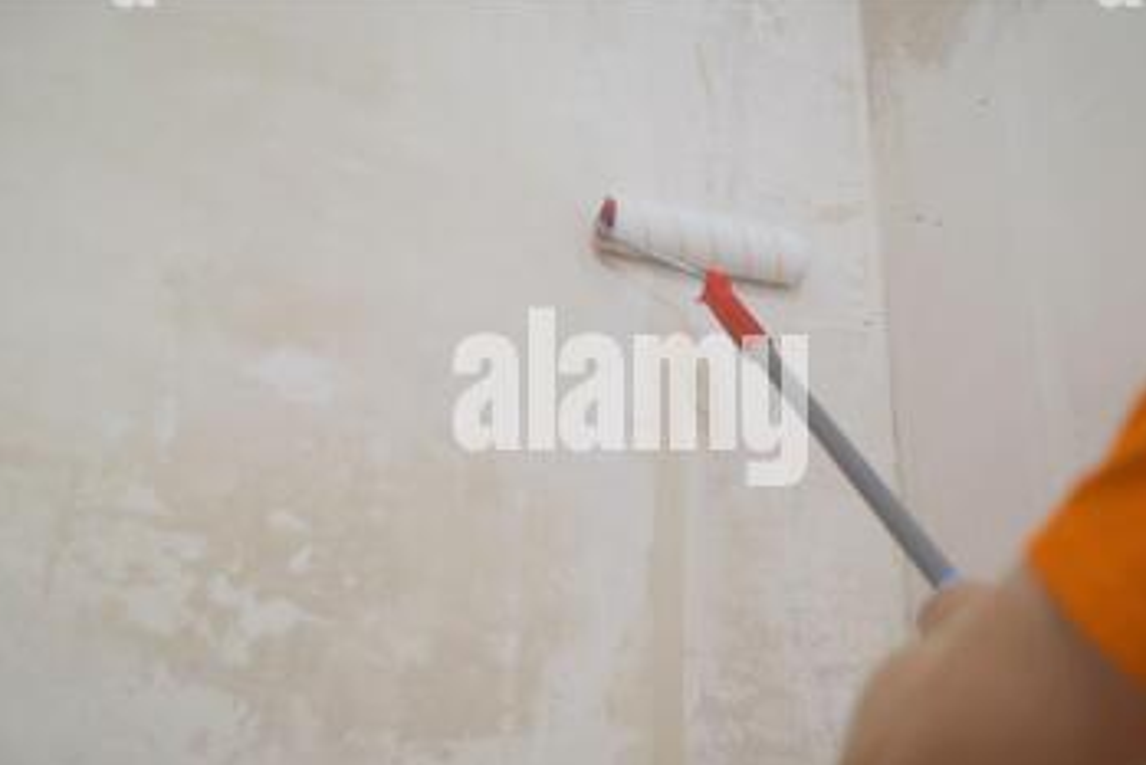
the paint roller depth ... 1.29 m
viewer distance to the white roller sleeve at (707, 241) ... 1.25 m
